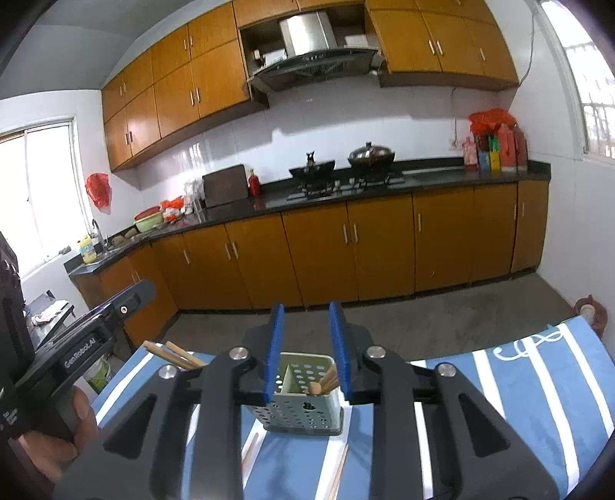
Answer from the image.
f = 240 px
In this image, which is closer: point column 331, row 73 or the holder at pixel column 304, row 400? Should be the holder at pixel column 304, row 400.
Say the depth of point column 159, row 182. It's about 2.02 m away.
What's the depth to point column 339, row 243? 1.38 m, roughly.
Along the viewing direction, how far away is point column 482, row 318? Its depth is about 1.10 m.
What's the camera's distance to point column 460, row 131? Around 1.43 m.
